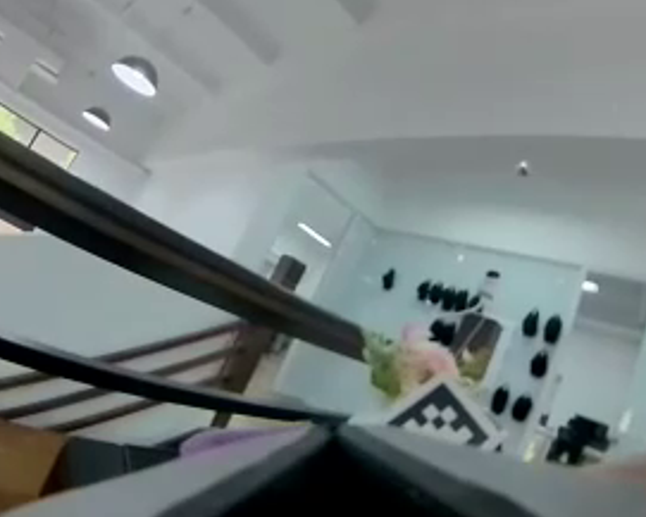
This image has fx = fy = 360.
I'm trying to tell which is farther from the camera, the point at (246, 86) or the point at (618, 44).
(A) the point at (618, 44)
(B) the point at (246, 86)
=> B
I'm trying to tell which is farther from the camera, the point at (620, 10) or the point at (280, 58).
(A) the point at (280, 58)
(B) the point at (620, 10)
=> A
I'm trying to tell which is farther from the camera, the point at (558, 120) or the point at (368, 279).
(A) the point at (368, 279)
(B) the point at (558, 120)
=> A
